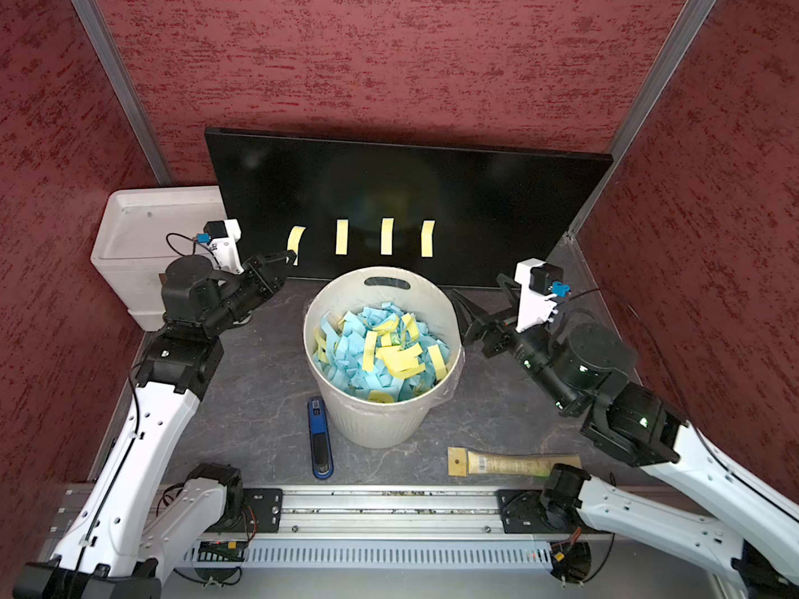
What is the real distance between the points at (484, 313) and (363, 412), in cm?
23.4
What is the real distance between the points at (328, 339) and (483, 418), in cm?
39.0
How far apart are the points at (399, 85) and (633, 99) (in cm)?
56.0
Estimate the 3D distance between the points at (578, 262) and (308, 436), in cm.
91.4
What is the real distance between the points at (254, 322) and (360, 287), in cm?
38.5
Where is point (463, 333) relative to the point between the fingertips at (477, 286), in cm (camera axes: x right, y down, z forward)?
-3.2, 6.3, -4.7
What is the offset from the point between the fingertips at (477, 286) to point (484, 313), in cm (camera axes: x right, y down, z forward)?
-1.5, 3.1, -8.5
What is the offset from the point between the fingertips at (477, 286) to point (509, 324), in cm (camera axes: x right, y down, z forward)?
1.5, 4.3, -9.3
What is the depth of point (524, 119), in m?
1.00
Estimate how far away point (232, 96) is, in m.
0.95
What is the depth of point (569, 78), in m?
0.92
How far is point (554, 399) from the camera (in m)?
0.49
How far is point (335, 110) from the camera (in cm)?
97.4
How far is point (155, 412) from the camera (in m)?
0.46
